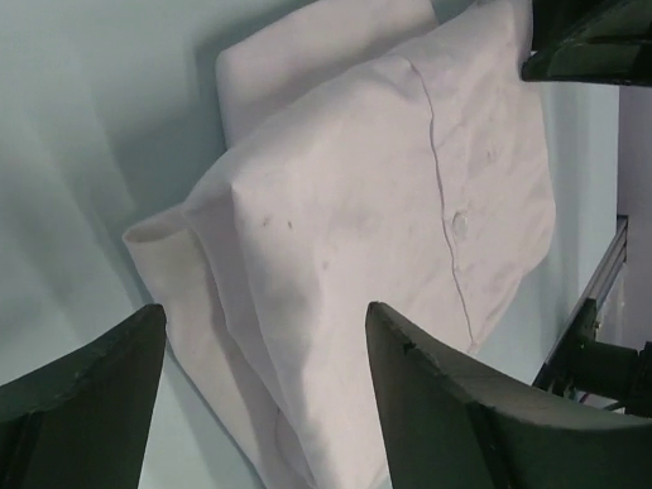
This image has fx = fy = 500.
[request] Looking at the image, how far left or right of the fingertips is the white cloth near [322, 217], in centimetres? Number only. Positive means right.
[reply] +2.2
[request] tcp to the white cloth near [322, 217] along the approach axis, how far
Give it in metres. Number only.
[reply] 0.036
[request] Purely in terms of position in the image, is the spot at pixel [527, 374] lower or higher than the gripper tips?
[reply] lower
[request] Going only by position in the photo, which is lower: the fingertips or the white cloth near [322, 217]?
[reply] the fingertips
